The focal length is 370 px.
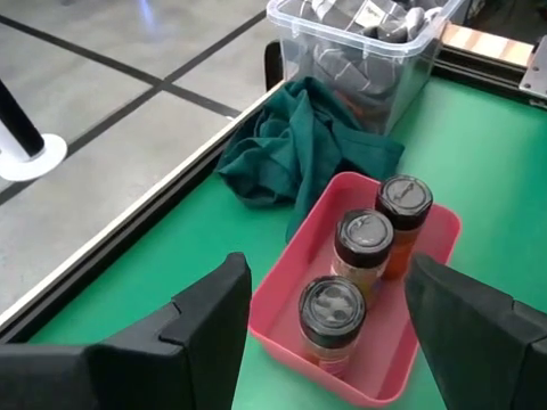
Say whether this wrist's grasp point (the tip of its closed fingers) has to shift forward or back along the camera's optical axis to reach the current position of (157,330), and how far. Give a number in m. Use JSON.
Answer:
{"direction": "back", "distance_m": 0.045}

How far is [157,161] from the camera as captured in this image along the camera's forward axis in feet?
5.787

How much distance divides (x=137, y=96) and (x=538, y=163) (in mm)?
2083

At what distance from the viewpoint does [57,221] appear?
1.569 metres

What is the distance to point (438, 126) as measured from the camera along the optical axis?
0.507m

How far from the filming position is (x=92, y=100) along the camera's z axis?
2122 millimetres

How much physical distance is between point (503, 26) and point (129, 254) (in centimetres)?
252.8

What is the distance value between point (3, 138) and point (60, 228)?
491 millimetres

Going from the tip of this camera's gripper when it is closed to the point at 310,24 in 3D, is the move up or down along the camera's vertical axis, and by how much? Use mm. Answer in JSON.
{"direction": "up", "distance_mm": 216}

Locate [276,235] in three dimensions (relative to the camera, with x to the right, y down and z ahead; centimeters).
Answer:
(0.4, 3.3, 40.7)

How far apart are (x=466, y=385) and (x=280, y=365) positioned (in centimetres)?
27.1

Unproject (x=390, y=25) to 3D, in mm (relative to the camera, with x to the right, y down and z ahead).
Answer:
(126, -194, 392)

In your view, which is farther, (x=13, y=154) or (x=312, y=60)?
(x=13, y=154)

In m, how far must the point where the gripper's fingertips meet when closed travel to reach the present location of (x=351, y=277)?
0.190

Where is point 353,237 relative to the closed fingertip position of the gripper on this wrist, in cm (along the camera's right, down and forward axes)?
(4.4, 0.4, 16.3)

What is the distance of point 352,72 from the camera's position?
1.370ft

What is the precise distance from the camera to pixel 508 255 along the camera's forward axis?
1.225ft

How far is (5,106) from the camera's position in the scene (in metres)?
1.553

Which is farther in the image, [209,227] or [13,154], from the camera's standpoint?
[13,154]

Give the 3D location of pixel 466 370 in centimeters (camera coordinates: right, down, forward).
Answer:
(3.9, 3.4, 7.2)

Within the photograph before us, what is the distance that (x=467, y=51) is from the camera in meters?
0.599

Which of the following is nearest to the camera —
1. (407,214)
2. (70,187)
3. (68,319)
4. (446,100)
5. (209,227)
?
(407,214)

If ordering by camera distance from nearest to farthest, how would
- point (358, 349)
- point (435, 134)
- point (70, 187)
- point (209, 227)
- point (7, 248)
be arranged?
point (358, 349), point (209, 227), point (435, 134), point (7, 248), point (70, 187)

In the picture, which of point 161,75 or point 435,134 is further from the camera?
point 161,75

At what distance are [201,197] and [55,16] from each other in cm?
319.6

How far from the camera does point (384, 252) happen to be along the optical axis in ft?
0.882

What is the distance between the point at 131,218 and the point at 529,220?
0.446 meters
